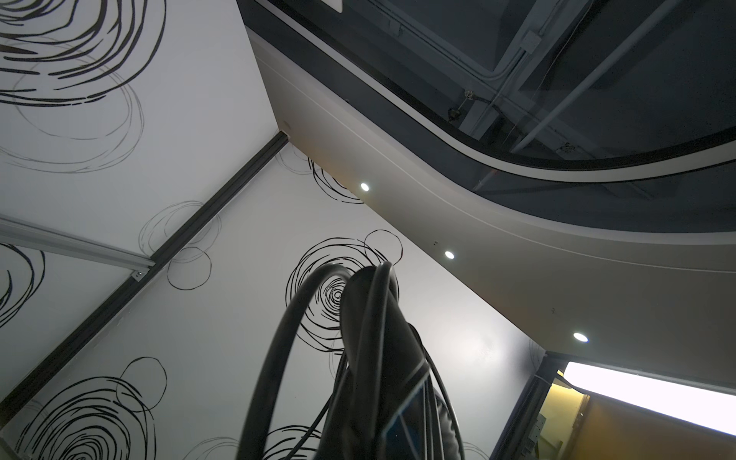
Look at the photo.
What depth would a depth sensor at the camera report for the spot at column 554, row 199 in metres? 2.05
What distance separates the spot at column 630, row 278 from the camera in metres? 1.74
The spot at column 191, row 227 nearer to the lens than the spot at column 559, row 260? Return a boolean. true
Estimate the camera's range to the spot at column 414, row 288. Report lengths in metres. 0.77
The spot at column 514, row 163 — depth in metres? 1.63
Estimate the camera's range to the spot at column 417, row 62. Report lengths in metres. 2.13
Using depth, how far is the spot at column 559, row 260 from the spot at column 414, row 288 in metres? 1.90
